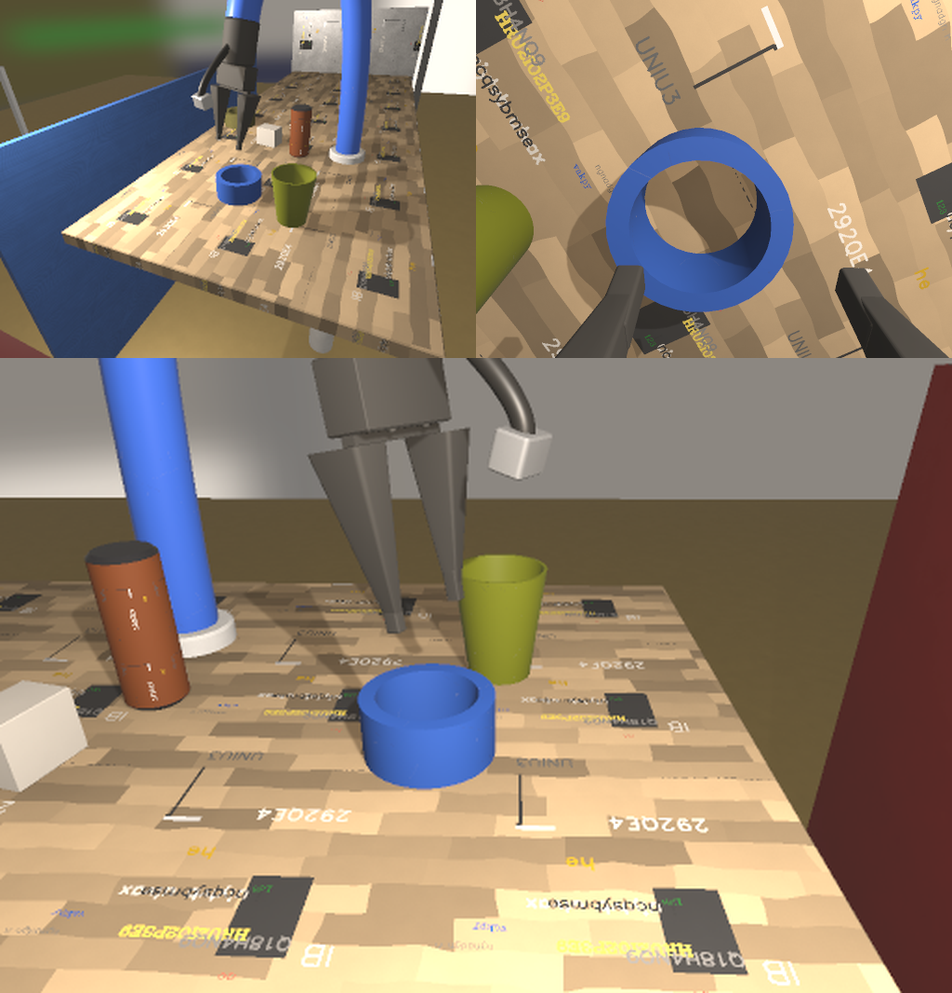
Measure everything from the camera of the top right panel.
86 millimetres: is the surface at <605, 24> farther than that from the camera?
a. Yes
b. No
a. Yes
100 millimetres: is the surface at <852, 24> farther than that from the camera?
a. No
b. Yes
b. Yes
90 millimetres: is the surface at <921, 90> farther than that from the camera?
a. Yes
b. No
a. Yes
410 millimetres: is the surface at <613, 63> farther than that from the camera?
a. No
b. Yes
a. No
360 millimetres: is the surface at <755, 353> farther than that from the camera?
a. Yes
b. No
b. No
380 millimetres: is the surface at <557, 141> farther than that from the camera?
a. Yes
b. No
b. No
